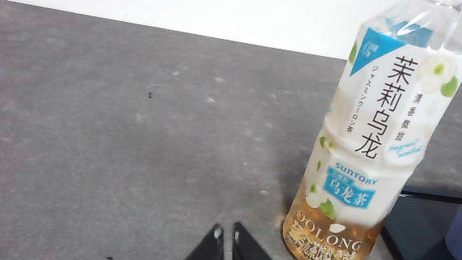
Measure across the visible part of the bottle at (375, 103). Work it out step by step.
Real size ≈ 5.9 cm
Endpoints: (337, 85), (434, 130)
Size in the image = √((434 − 337)² + (130 − 85)²) = 107 px
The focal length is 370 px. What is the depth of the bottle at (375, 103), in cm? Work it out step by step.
Distance from the camera = focal length × real size ÷ size in the image = 370 × 5.9 ÷ 107 = 20.4 cm
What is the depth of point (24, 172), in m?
0.300
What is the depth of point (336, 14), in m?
0.696
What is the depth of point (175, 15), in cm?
67.9
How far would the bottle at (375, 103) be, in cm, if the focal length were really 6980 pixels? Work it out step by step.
Distance from the camera = focal length × real size ÷ size in the image = 6980 × 5.9 ÷ 107 = 384.9 cm
